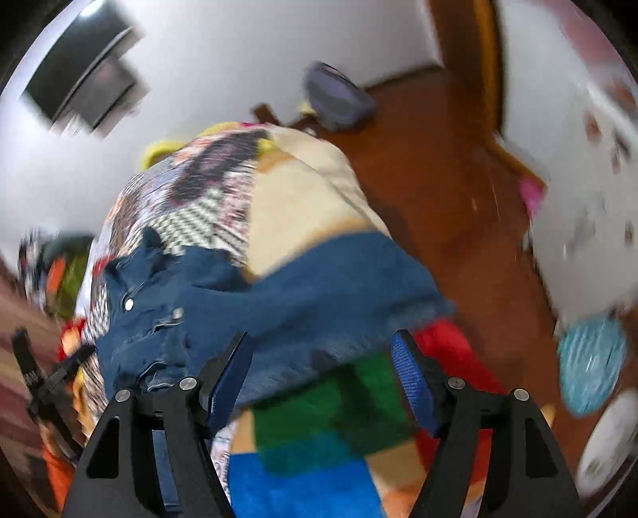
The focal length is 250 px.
Tell which is farther away: pixel x=351, y=219 or pixel x=451, y=178. Reply in plain English. Pixel x=451, y=178, by depth.
Tell which is farther away: pixel x=274, y=431 or pixel x=524, y=277. Reply in plain English. Pixel x=524, y=277, by depth.
Tell which is farther away: pixel x=117, y=205 or pixel x=276, y=205. Reply in plain English. Pixel x=117, y=205, by depth.
Can you estimate how far pixel x=274, y=431 is from pixel x=351, y=219? Use centimeters. Reply in plain English. About 21.9 centimeters.
Say whether pixel x=414, y=236 is located less than 190 centimeters from the camera that shot this. yes
I need the actual distance from pixel x=451, y=178 to pixel x=117, y=205, not the on-screen one. Use centimeters. Reply in plain English. Approximately 132.5 centimeters.
Can you measure pixel x=276, y=205 to pixel x=524, y=277? Use centimeters. Reply in plain English. Around 80.3 centimeters, point to point.
